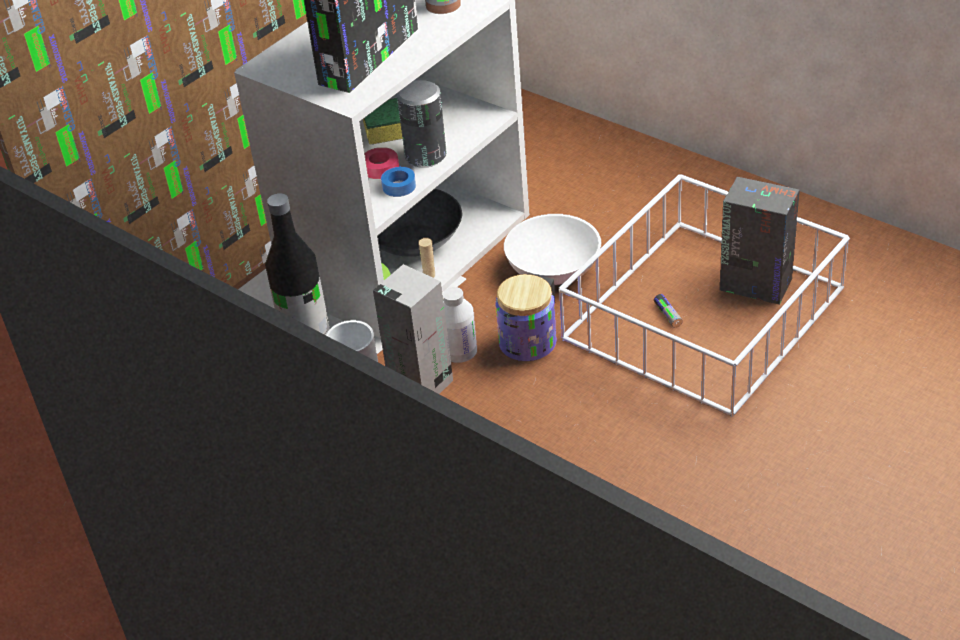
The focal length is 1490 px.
The can near (422, 123) is how far from the camera?

7.4 ft

What is the distance between the camera and the cylinder near (427, 257)?

7.9 ft

Estimate depth: the battery near (668, 310).

7.6 ft

how far apart the battery near (668, 310) and the spot at pixel (355, 345)

1.6 ft

